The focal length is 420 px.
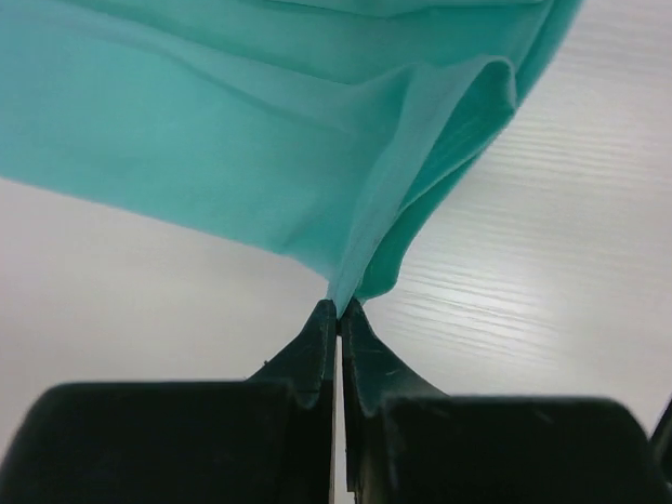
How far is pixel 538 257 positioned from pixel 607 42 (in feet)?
0.314

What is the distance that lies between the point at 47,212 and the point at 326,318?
0.793 feet

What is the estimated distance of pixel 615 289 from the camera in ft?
0.660

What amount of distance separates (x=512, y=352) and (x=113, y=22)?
0.885ft

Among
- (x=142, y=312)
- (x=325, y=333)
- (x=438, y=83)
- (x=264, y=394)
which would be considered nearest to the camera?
(x=264, y=394)

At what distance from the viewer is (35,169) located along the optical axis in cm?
25.9

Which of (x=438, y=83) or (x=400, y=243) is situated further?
(x=400, y=243)

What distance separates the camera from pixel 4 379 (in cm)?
33.8

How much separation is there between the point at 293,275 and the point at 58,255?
0.542 feet

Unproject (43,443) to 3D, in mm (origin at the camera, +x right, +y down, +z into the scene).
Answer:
(-22, 14, 32)

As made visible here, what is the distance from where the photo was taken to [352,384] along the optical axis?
77 millimetres

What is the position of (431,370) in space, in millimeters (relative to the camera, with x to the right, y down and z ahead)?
(54, 67, 239)

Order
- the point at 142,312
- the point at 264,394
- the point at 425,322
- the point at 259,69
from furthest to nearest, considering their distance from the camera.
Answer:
1. the point at 142,312
2. the point at 425,322
3. the point at 259,69
4. the point at 264,394

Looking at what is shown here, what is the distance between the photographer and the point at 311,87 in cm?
20.1

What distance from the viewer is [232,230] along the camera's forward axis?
0.789 ft

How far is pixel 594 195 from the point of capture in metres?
0.190

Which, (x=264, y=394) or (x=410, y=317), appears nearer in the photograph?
(x=264, y=394)

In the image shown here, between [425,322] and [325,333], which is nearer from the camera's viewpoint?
[325,333]

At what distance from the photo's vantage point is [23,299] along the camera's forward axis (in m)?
0.302

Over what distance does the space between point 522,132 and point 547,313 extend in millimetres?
91

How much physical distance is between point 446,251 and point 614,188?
79 millimetres

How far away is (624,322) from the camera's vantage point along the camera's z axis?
205mm

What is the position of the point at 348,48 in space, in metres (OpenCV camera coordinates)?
(0.006, -0.094, 0.194)
